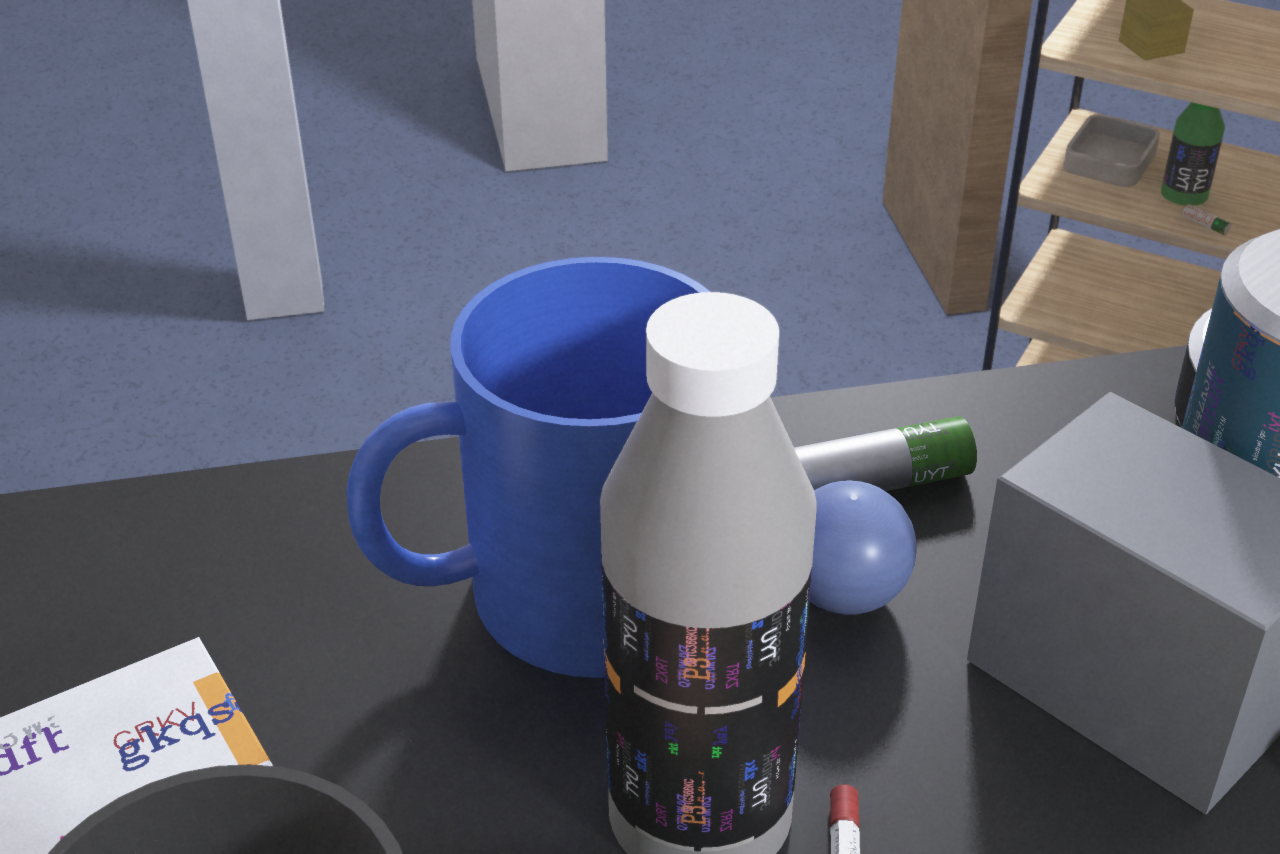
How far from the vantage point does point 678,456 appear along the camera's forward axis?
390mm

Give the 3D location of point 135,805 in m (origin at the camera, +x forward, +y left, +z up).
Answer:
(0.353, 0.105, -0.079)

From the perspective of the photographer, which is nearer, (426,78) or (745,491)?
(745,491)

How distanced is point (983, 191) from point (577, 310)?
1675 millimetres

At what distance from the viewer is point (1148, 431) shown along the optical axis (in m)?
0.503

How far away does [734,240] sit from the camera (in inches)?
94.32

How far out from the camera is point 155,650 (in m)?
0.542

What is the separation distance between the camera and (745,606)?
15.95 inches

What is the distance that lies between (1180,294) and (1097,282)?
95 mm

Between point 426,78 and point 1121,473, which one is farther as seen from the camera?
point 426,78

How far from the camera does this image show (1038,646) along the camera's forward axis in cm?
50.8

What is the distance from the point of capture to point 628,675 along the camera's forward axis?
0.432 metres

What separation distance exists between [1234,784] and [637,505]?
21.8cm

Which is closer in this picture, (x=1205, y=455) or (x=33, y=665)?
(x=1205, y=455)

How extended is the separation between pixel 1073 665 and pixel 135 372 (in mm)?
1841

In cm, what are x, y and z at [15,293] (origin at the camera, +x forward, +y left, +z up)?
(230.5, 84.6, 18.1)

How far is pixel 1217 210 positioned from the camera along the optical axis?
181.0cm
